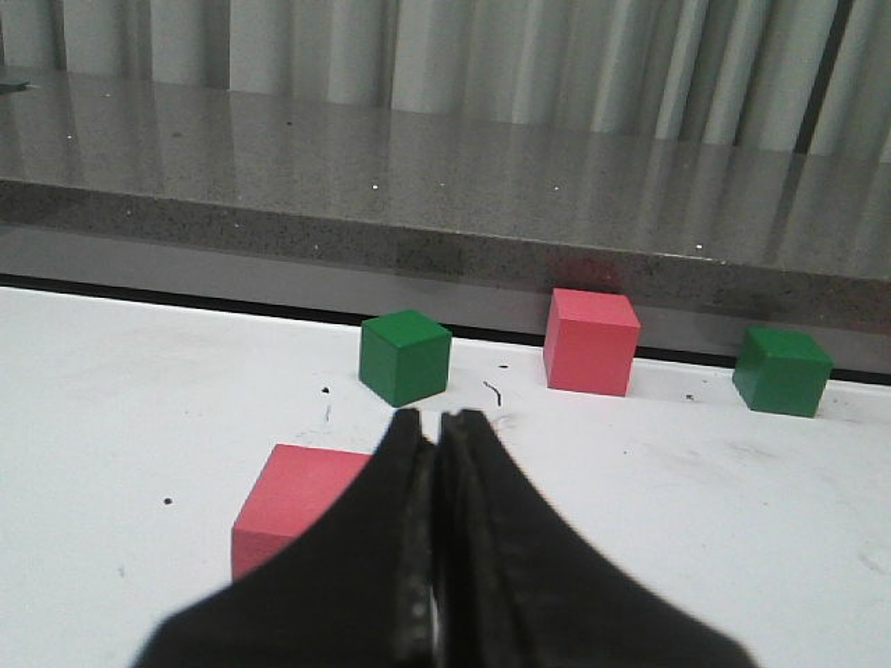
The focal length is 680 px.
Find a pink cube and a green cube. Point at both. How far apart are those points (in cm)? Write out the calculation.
Pink cube: at (286, 505), depth ≈ 29.4 cm
Green cube: at (405, 355), depth ≈ 47.0 cm
Gap across the image ≈ 6.5 cm
Depth gap = 47.0 - 29.4 = 17.6 cm
Straight-line distance = sqrt(gap across the image^2 + depth gap^2) = sqrt(6.5^2 + 17.6^2) = 18.8 cm
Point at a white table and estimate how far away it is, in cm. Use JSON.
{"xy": [113, 419], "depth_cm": 44.0}
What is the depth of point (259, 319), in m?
0.589
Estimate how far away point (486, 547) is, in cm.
7.8
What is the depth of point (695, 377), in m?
0.566
